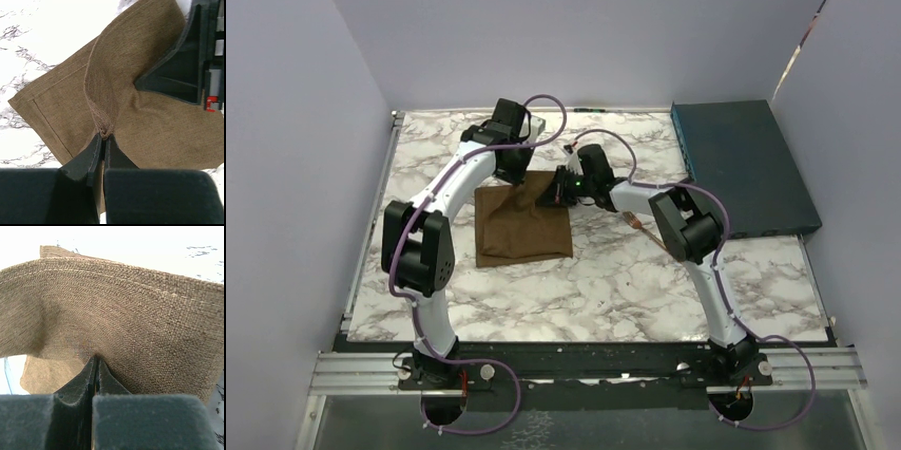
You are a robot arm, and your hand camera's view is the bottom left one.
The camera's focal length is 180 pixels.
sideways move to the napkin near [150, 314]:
2.8 centimeters right
